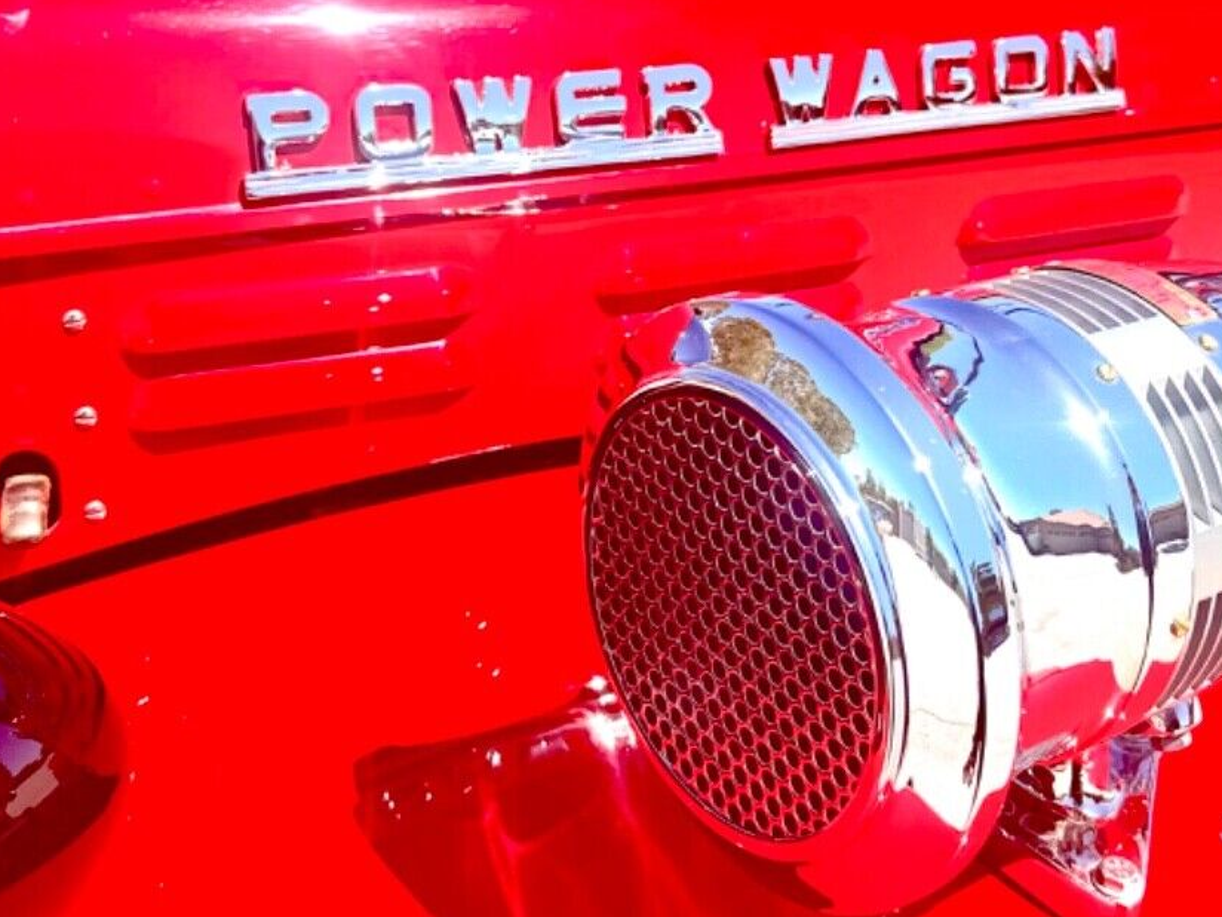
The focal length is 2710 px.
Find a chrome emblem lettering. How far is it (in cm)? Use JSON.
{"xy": [657, 114], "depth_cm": 125.6}
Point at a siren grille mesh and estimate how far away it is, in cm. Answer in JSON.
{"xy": [736, 613], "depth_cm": 101.2}
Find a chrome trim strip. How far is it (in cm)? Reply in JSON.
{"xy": [478, 169], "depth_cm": 121.3}
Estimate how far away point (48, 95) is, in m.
1.127
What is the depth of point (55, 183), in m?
1.130
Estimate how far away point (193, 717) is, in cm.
123.7
